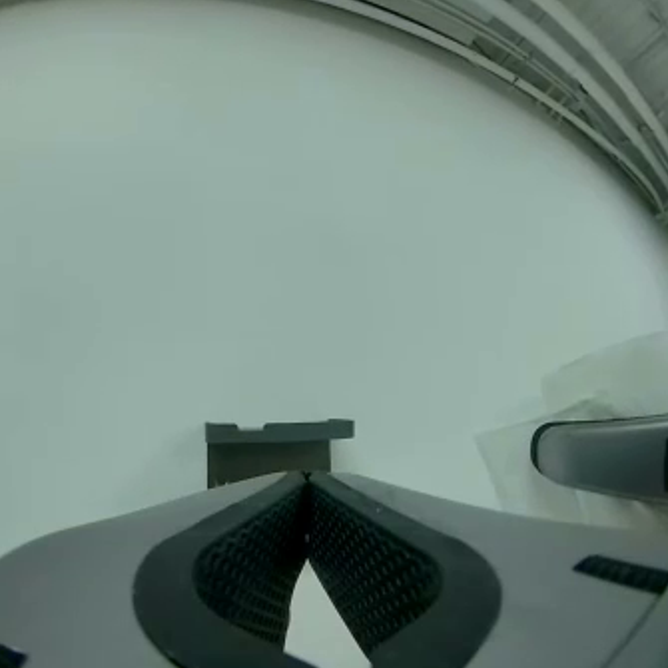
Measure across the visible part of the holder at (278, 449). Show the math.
True size ≈ 16.8 cm
Edges: (208, 455), (330, 451)
Apparent size = √((330 − 208)² + (455 − 451)²) = 122 px
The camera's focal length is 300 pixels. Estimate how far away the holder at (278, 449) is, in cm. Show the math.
Distance = focal length × true size ÷ apparent size = 300 × 16.8 ÷ 122 = 41.3 cm
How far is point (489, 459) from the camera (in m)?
0.490
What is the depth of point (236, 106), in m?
0.586
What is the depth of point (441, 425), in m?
0.472
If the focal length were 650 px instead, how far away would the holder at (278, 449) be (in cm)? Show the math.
Distance = focal length × true size ÷ apparent size = 650 × 16.8 ÷ 122 = 89.5 cm
